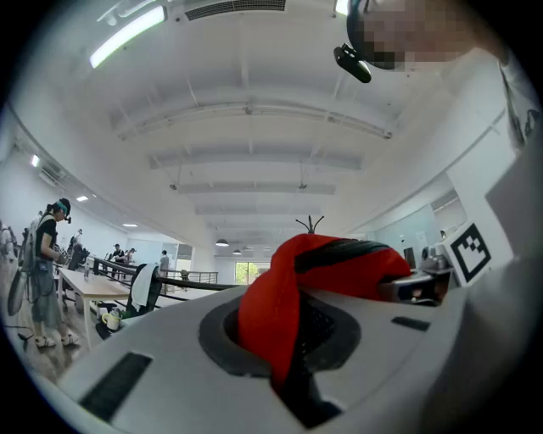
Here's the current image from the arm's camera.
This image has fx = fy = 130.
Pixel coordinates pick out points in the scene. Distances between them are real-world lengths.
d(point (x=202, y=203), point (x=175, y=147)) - 9.4 feet
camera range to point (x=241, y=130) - 7.4 feet
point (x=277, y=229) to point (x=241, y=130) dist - 18.0 feet
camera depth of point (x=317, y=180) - 12.6 feet
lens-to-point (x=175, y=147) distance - 7.9 feet
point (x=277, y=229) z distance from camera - 23.3 feet
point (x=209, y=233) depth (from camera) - 22.7 feet
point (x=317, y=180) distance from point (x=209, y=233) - 20.8 feet
